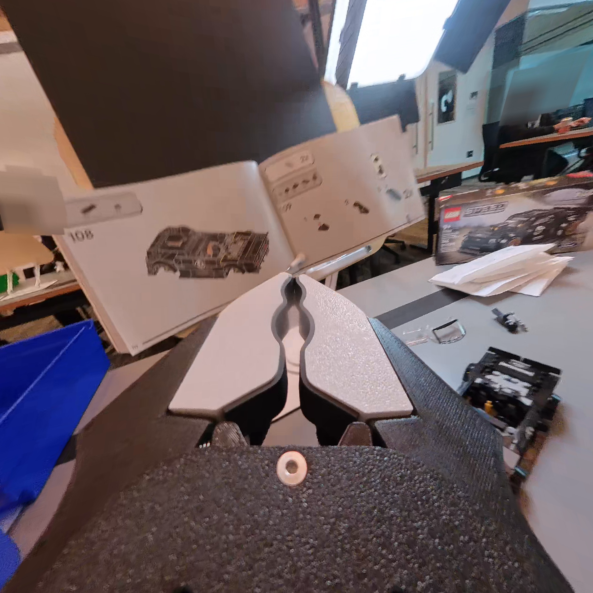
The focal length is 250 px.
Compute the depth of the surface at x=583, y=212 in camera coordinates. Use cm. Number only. 47.6
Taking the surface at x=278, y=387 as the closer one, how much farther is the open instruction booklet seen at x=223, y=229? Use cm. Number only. 17.0
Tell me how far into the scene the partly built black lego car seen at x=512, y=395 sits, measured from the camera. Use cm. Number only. 24.2
